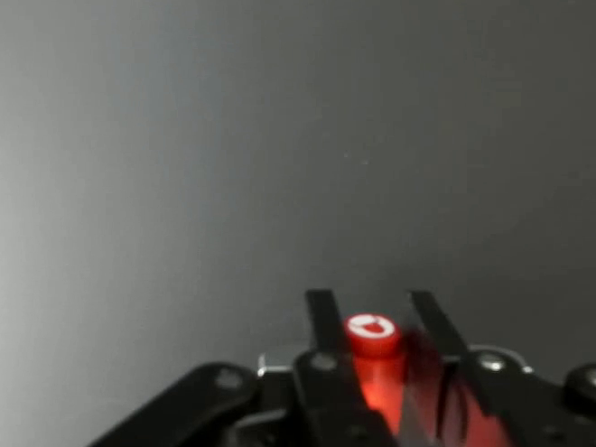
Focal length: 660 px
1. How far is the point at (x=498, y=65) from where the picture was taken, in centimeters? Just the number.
19.8
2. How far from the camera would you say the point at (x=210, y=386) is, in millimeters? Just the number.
115
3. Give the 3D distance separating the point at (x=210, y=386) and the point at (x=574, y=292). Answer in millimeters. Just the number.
135
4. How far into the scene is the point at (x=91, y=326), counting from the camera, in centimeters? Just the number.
20.1
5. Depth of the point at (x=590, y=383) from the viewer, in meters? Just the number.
0.122
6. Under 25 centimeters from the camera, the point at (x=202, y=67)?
Yes.
